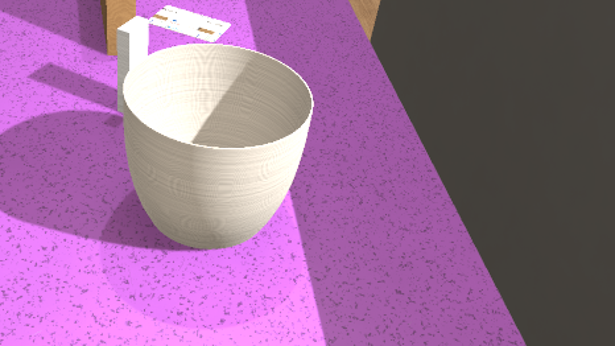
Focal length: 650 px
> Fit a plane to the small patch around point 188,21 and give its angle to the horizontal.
Approx. 0 degrees
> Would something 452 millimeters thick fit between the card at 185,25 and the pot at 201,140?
No
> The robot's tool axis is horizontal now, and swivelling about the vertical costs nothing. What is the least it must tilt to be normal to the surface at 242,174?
Approx. 1 degree
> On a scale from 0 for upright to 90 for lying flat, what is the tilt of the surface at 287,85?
Approx. 1 degree
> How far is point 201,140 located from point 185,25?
Approx. 250 millimeters
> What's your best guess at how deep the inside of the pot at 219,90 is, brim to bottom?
Approx. 108 millimeters
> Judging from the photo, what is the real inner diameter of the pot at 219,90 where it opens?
Approx. 131 millimeters
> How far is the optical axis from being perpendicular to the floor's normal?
Approx. 39 degrees
